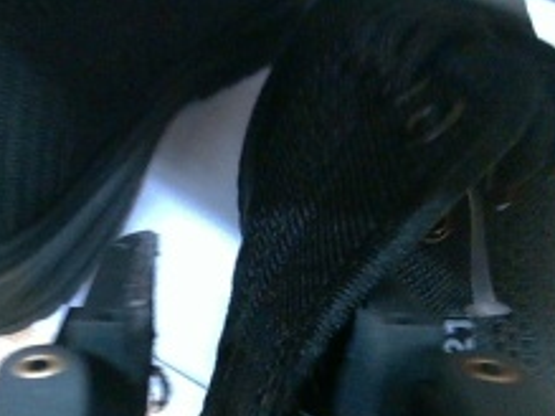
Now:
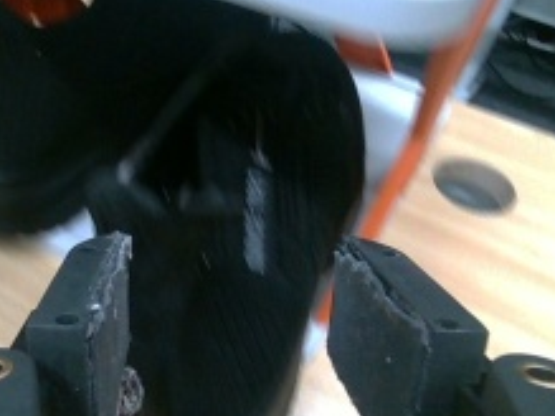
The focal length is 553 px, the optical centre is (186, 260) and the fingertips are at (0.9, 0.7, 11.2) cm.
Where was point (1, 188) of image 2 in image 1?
out of view
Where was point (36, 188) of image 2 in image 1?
[19, 265]
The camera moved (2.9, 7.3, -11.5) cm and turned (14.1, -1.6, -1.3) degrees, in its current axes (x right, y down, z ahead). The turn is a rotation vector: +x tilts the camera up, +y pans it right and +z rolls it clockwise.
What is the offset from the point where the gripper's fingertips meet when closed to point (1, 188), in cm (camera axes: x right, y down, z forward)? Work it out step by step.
Match in image 1: out of view, so can't triangulate
Depth ≈ 25.3 cm
Right of the camera = (x − centre x) × depth ÷ focal length = (1 − 186) × 25.3 ÷ 553 = -8.5 cm
Down from the camera = (y − centre y) × depth ÷ focal length = (188 − 260) × 25.3 ÷ 553 = -3.3 cm
From the fingertips = (right, down, depth) − fingertips = (-8.5, -3.3, 25.3) − (0.9, 0.7, 11.2) = (-9.4, -4.0, 14.1) cm
Between the fingers? no
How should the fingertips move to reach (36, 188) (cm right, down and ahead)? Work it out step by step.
Match in image 1: (19, 265)
Lens distortion: small
With the camera's turn undone = (19, 265) rotated by (-14.1, 1.6, 1.3) degrees = (29, 400)
Disparity in y = 400 − 188 = 212 px
Pixels from centre = 400 − 260 = 140 px
Depth = (focal length × move down − pixels from centre × move ahead) ÷ disparity = (553 × 7.3 − 140 × (-11.5)) ÷ 212 = (4036.9 − (-1610)) ÷ 212 = 5646.9 ÷ 212 = 26.6 cm
Right of the camera = (x − centre x) × depth ÷ focal length = (36 − 186) × 26.6 ÷ 553 = -7.2 cm
Down from the camera = (y − centre y) × depth ÷ focal length = (188 − 260) × 26.6 ÷ 553 = -3.5 cm
From the fingertips = (right, down, depth) − fingertips = (-7.2, -3.5, 26.6) − (0.9, 0.7, 11.2) = (-8.1, -4.2, 15.4) cm
Between the fingers? no
